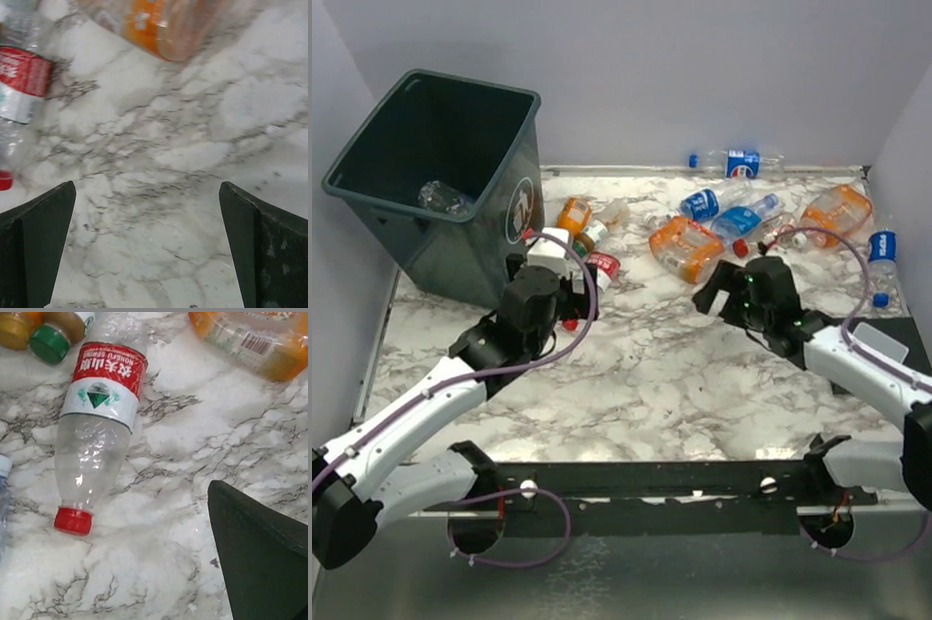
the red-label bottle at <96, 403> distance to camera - 326 mm
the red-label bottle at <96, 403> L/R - Left
